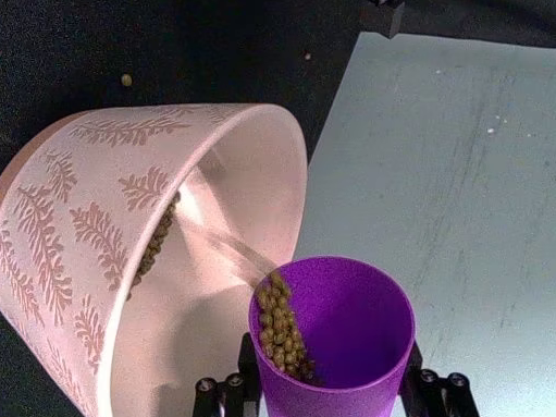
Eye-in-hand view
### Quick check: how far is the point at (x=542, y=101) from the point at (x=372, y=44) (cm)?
31.9 centimeters

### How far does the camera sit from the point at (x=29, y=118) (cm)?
15.9 centimeters

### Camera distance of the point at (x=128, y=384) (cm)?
17.4 centimeters

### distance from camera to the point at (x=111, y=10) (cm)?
17.5 centimeters

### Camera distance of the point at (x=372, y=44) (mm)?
806 millimeters

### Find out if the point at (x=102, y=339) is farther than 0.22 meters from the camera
No

